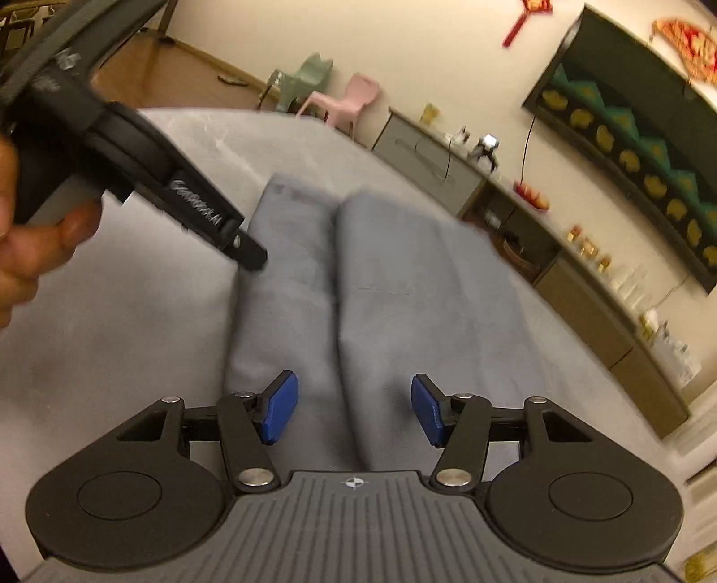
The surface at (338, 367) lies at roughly 16.1 cm from the camera.
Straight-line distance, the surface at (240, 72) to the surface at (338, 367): 334.6 cm.
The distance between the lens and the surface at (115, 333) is 17.4 cm.
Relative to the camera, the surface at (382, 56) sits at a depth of 177.2 cm.
